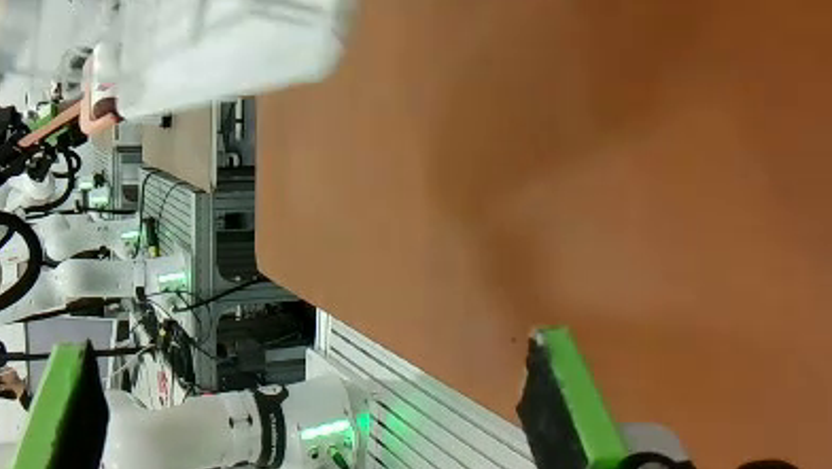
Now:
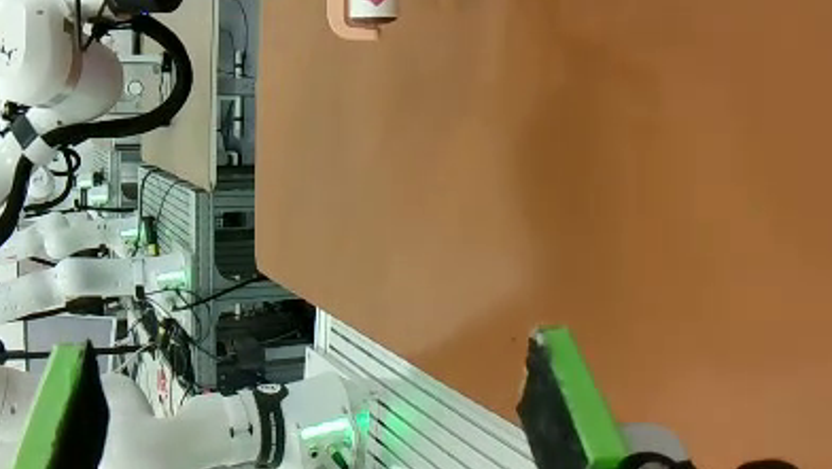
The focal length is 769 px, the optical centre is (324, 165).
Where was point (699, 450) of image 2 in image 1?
[699, 451]
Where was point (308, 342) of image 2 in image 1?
[309, 343]
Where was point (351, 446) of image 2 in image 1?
[352, 447]
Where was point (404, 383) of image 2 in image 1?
[405, 383]
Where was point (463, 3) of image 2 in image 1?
[464, 4]
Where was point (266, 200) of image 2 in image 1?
[266, 202]
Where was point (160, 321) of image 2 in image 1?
[160, 322]
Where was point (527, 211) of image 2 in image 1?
[527, 211]
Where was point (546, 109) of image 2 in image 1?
[546, 109]
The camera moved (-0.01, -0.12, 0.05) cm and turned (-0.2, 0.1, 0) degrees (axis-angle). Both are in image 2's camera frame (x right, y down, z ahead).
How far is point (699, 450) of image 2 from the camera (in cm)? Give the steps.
In image 1: (699, 451)
Lens distortion: too large to triangulate
Depth by eye ≈ 45.3 cm
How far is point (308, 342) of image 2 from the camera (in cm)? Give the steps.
In image 1: (309, 343)
Lens distortion: small
With the camera's turn undone = (309, 343) rotated by (0.2, -0.1, 0) degrees = (308, 340)
Disparity in y = 340 - 342 = -2 px, too small to triangulate
Depth by eye ≈ 258.3 cm
